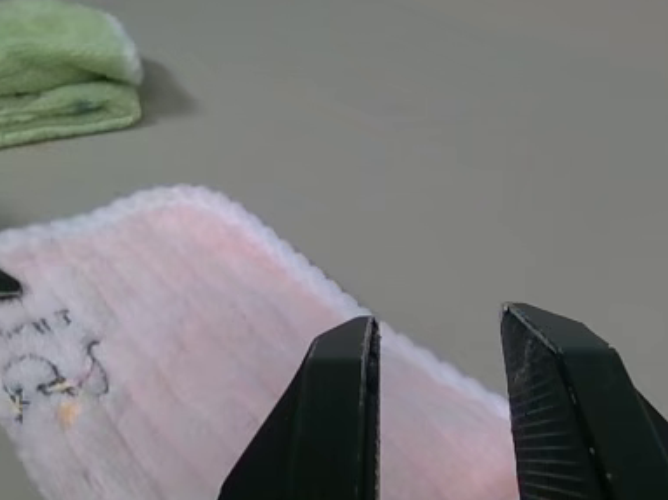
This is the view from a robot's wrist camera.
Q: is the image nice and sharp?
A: no, it's a bit soft and blurry, especially on the cloths.
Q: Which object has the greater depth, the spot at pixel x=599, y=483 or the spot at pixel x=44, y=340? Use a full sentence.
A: Out of the spot at pixel x=599, y=483 and the spot at pixel x=44, y=340, the one further from the camera is the spot at pixel x=44, y=340.
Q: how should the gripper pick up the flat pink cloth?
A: pinch it gently by an edge
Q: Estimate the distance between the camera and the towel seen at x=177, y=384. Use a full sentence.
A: Looking through the camera, the towel seen at x=177, y=384 is about 23.2 centimeters away.
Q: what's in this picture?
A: a gripper's black fingers over a pink cloth with a white edge and a stitched design, with a folded green cloth nearby on a plain grey surface.
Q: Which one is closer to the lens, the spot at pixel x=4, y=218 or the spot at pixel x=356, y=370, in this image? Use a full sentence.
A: Out of the spot at pixel x=4, y=218 and the spot at pixel x=356, y=370, closest to the camera is the spot at pixel x=356, y=370.
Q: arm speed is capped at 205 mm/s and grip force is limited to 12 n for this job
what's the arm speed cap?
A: 205 mm/s
